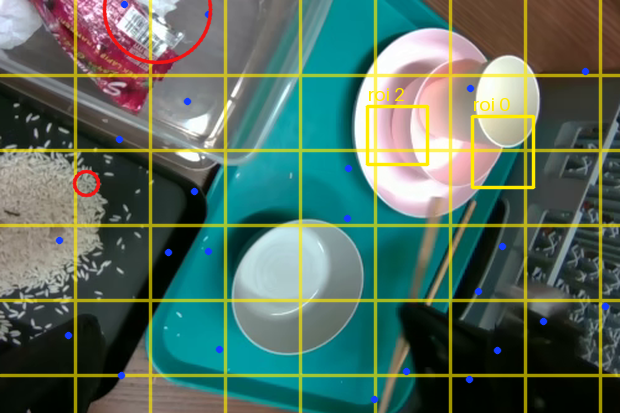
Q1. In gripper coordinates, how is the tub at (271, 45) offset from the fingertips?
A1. 0.9 inches to the left, 1.4 inches up and 11.5 inches forward to reach the tub at (271, 45).

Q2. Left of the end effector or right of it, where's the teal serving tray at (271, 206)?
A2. Should be left.

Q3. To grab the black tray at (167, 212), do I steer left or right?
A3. Going by the photo, left.

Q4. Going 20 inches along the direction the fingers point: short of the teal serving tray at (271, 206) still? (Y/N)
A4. N

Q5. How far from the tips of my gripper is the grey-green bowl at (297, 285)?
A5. Roughly 11.8 inches.

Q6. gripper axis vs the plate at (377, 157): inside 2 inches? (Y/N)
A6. N

